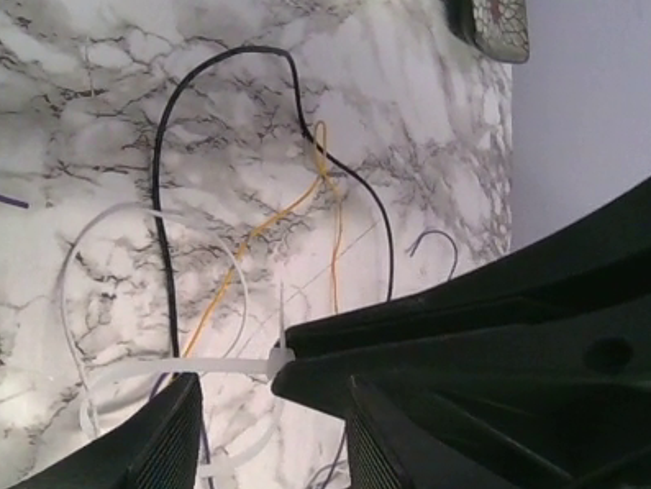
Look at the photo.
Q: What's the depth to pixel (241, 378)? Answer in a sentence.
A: Pixel (241, 378) is at a depth of 12.0 in.
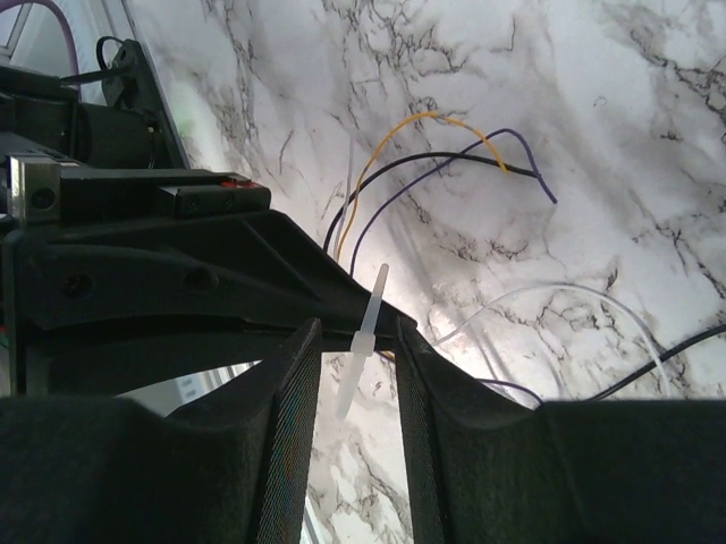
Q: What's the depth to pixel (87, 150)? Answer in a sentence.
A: Pixel (87, 150) is at a depth of 13.5 in.
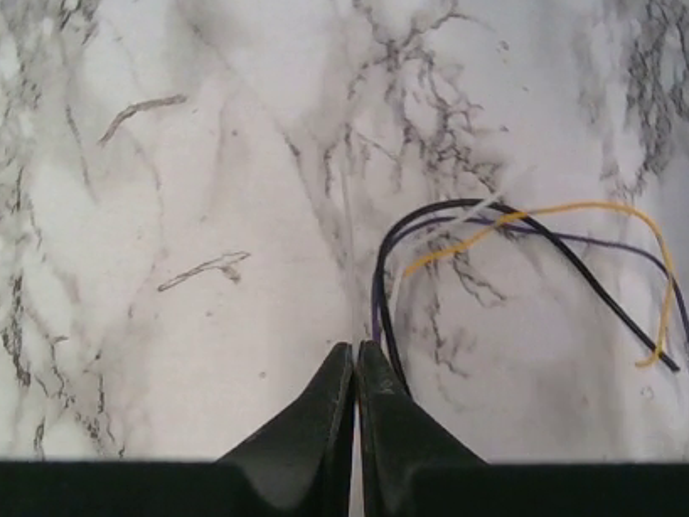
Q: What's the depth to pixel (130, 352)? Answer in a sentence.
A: Pixel (130, 352) is at a depth of 7.3 in.
